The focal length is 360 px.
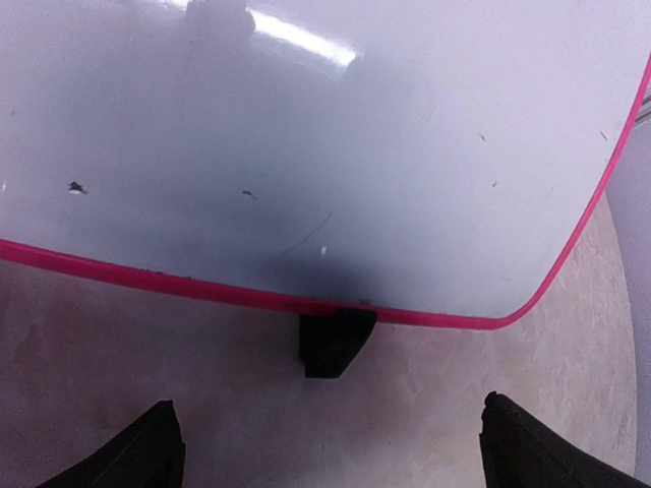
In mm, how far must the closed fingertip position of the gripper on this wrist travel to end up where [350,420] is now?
38

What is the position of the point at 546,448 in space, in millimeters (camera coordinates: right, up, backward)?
(49, -45, -60)

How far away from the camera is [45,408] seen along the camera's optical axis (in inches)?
3.12

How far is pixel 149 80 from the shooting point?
71mm

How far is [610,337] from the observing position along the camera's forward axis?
27.6 cm

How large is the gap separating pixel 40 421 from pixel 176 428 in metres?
0.046

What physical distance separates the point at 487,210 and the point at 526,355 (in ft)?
0.429

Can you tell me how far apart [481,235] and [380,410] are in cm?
7.9

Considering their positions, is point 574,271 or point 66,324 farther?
point 574,271

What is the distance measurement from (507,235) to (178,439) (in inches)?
5.26

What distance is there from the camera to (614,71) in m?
0.099

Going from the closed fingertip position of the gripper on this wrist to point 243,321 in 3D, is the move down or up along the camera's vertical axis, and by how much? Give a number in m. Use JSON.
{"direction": "up", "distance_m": 0.024}

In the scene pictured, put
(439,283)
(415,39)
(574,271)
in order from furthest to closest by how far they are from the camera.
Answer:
(574,271) > (439,283) > (415,39)

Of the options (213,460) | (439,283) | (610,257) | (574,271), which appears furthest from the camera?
(610,257)

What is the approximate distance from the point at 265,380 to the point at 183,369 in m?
0.029

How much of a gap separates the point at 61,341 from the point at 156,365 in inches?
1.29

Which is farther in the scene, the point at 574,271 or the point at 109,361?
the point at 574,271

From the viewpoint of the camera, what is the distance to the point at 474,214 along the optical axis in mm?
115

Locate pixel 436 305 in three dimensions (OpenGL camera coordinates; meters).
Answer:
(0.043, -0.023, -0.133)

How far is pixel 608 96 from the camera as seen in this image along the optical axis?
104 millimetres

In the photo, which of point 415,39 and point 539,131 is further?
point 539,131

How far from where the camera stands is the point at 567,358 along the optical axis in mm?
219

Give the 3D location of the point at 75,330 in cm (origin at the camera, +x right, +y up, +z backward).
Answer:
(-7.9, -2.7, -9.2)

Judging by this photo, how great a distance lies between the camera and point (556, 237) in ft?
0.441

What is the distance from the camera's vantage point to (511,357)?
184 mm

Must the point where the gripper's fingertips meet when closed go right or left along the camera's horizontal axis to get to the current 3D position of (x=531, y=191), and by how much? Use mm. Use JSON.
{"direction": "right", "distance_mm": 74}

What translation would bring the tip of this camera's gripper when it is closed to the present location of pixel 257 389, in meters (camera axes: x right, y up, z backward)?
(-0.025, 0.001, -0.021)
